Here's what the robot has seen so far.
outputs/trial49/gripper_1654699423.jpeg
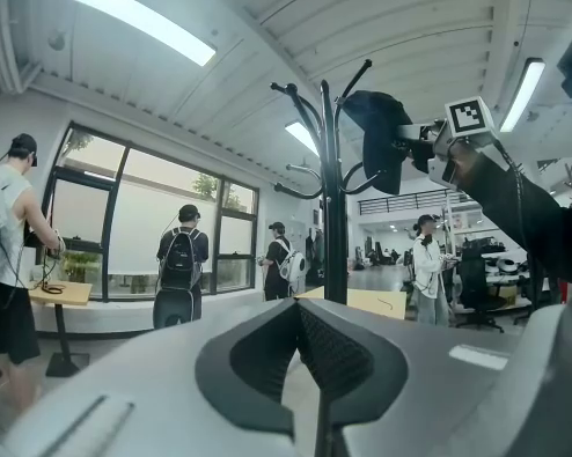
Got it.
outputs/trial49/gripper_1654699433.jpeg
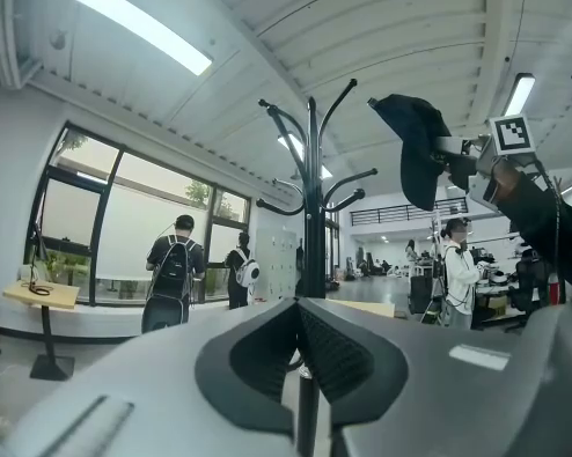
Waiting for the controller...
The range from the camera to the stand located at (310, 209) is 0.41 meters.
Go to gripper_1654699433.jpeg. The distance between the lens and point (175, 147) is 2.20 meters.
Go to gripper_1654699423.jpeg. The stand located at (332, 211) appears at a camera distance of 0.39 meters.
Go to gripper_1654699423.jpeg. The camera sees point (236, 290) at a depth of 3.38 meters.
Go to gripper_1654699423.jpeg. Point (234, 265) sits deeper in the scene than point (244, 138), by 0.91 meters.
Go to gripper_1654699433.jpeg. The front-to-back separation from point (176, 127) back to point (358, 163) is 0.78 meters.
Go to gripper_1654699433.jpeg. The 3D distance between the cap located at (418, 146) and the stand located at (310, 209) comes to 0.27 meters.
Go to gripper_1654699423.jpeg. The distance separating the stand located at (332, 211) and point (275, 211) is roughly 3.62 meters.
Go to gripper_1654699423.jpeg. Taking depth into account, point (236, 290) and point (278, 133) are 2.99 meters apart.
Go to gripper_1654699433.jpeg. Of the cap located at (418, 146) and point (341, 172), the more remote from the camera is point (341, 172).
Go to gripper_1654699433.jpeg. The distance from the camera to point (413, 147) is 0.27 meters.
